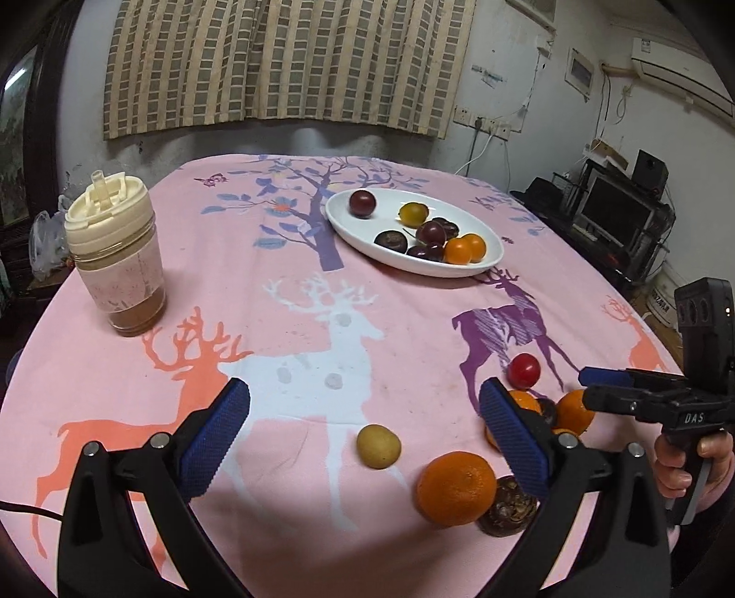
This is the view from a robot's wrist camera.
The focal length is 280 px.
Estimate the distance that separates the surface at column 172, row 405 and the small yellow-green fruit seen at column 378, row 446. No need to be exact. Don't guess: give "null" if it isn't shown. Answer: Approximately 5 in.
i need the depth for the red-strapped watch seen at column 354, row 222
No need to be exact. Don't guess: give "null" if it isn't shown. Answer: null
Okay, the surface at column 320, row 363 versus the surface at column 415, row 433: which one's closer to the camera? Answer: That would be the surface at column 415, row 433.
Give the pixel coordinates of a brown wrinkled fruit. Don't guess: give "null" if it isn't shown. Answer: column 506, row 514
